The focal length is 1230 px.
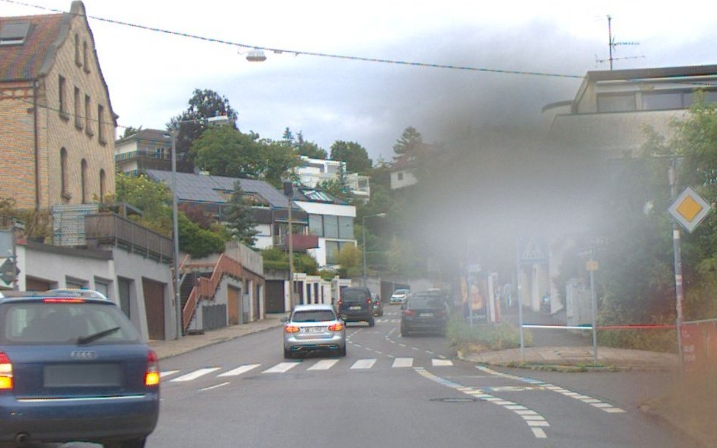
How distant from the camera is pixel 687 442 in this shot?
1297 centimetres

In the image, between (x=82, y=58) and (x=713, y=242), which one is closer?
(x=713, y=242)

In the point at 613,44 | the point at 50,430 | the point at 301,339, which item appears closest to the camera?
the point at 50,430

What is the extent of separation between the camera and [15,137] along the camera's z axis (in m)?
52.1

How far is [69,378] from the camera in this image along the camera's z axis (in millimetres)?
9413

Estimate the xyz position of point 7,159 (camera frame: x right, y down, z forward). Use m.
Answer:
(-14.66, -2.53, 52.03)

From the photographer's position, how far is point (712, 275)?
3328 centimetres

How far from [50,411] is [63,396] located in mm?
153

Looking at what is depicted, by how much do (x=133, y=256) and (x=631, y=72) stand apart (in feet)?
66.0

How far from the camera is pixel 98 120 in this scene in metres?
59.6

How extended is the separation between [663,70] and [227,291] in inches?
1034

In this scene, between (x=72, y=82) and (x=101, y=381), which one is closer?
(x=101, y=381)

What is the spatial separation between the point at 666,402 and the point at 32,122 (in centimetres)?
4094

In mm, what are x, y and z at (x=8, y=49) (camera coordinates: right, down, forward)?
(-15479, -7317, 55360)

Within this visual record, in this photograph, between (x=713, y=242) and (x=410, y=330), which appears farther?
(x=410, y=330)

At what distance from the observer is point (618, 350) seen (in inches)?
1269

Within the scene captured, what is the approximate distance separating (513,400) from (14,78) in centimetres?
3966

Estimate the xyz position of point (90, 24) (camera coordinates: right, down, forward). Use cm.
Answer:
(-1260, -890, 5879)

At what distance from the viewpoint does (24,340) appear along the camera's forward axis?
943 cm

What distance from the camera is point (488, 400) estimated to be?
57.6ft

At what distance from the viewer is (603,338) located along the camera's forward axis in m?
35.8

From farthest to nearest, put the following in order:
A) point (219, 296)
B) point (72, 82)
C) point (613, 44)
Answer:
point (219, 296), point (72, 82), point (613, 44)

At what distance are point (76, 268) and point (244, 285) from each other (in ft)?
103
